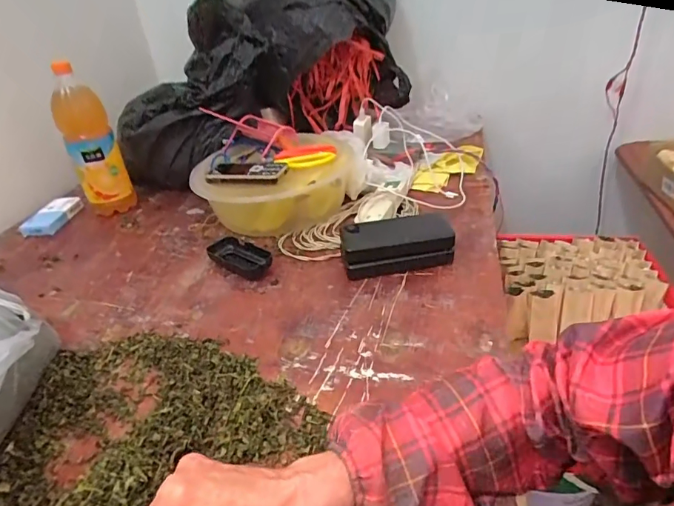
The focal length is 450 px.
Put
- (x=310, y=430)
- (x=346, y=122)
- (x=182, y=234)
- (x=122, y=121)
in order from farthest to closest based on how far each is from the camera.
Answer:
(x=346, y=122) > (x=122, y=121) > (x=182, y=234) > (x=310, y=430)

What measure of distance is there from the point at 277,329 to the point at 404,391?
18.1cm

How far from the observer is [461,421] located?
0.337m

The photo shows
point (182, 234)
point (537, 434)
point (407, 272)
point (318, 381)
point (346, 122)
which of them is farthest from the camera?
point (346, 122)

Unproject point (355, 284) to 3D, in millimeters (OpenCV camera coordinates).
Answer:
(25, 43, 622)

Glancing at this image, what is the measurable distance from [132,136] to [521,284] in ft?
2.586

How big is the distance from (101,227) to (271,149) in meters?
0.351

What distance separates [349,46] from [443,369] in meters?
0.706

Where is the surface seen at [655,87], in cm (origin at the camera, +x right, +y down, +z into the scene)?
(73.4, -38.2, 104.5)

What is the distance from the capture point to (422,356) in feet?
1.653

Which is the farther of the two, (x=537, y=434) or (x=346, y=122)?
(x=346, y=122)

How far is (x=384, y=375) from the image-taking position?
48.5 cm

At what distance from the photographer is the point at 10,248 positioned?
80.0cm

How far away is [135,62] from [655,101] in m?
1.399

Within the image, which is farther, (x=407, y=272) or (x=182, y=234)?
(x=182, y=234)

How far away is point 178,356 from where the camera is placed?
0.525 metres

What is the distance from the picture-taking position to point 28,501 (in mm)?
389

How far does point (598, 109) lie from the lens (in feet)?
3.011

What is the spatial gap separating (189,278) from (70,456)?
0.954 ft

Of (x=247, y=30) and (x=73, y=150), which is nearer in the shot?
(x=73, y=150)

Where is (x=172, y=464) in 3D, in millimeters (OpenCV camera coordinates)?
(-148, 191, 404)

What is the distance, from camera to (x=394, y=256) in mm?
617

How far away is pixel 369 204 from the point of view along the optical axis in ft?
2.448
